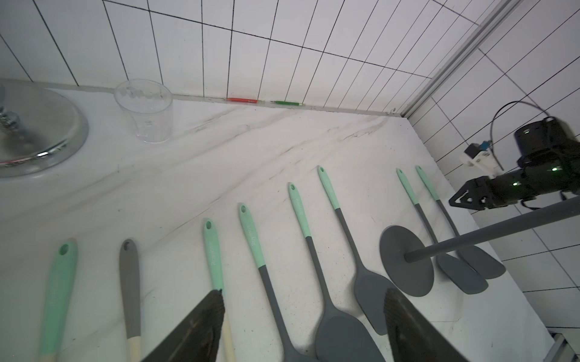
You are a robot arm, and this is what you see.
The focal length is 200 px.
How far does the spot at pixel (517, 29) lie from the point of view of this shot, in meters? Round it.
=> 0.53 meters.
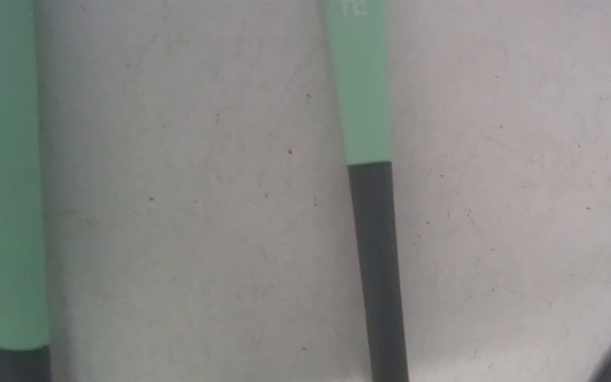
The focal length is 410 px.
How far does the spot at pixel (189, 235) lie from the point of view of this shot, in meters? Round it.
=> 0.12 meters.
